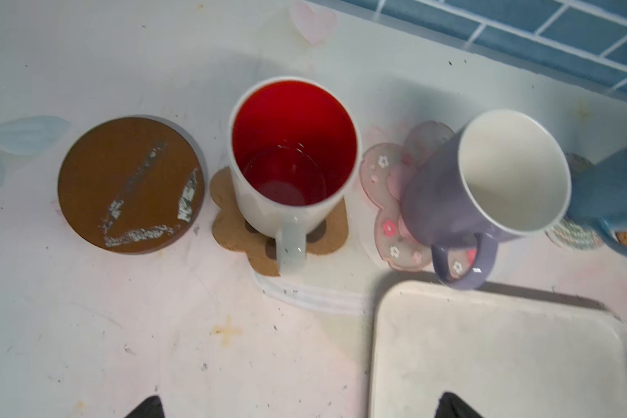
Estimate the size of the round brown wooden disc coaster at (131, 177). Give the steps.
True size ≈ 10.9 cm
Opposite edges: (131, 117), (131, 253)
Size in the image = 253 − 117 = 136 px
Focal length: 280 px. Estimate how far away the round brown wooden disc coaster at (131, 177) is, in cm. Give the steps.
Distance from the camera = focal length × true size ÷ size in the image = 280 × 10.9 ÷ 136 = 22.4 cm
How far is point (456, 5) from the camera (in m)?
0.323
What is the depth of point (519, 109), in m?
0.323
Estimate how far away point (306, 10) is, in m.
0.297
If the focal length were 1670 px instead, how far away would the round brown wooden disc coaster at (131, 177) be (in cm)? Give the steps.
Distance from the camera = focal length × true size ÷ size in the image = 1670 × 10.9 ÷ 136 = 133.8 cm
